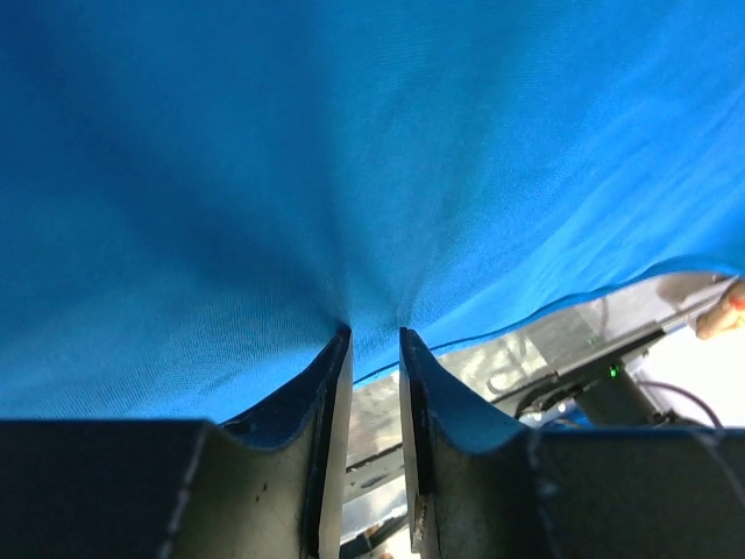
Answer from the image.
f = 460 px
> Gripper needs to go left or right to reach the cloth near (236, 179)?
left
> Range to the cloth near (236, 179), in m? No need to be exact.
0.09 meters
